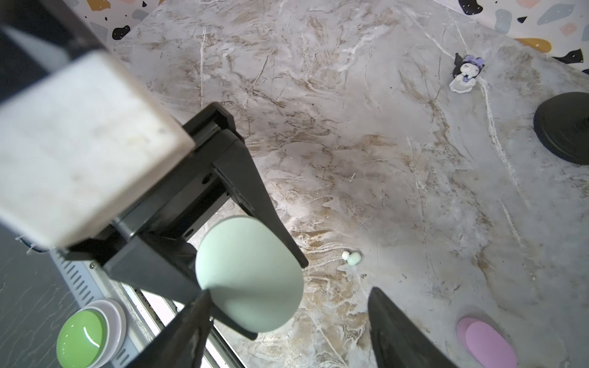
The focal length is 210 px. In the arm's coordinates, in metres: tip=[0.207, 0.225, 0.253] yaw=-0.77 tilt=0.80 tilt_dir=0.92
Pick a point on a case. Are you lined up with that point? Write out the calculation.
Case: at (249, 276)
Where the gripper would land if lowered vertically: (290, 295)
Gap right in the picture ≈ -0.019 m
Gap up in the picture ≈ 0.009 m
Picture right, in the arm's axes = (cos(yaw), sin(yaw)) = (cos(-0.77), sin(-0.77)) = (0.718, -0.696)
Picture up, in the arm's axes = (-sin(yaw), cos(yaw)) = (0.696, 0.718)
Move = gap right × picture right + gap up × picture up = -0.019 × (0.718, -0.696) + 0.009 × (0.696, 0.718) = (-0.007, 0.020) m
Target = tip + move = (0.207, 0.225) + (-0.007, 0.020) = (0.200, 0.245) m
Length of the move = √((-0.007)² + 0.020²) = 0.021 m
Lined up (within 0.02 m)? 0.021 ≥ 0.02, so no
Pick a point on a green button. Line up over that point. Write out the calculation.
Green button: at (83, 338)
Where the gripper would land if lowered vertically: (290, 295)
Gap right in the picture ≈ -0.322 m
Gap up in the picture ≈ -0.086 m
Picture right, in the arm's axes = (cos(yaw), sin(yaw)) = (cos(-0.77), sin(-0.77)) = (0.718, -0.696)
Picture up, in the arm's axes = (-sin(yaw), cos(yaw)) = (0.696, 0.718)
Move = gap right × picture right + gap up × picture up = -0.322 × (0.718, -0.696) + (-0.086) × (0.696, 0.718) = (-0.291, 0.162) m
Target = tip + move = (0.207, 0.225) + (-0.291, 0.162) = (-0.084, 0.387) m
Length of the move = √((-0.291)² + 0.162²) = 0.333 m
Lined up before the move (within 0.02 m)? 0.333 ≥ 0.02, so no
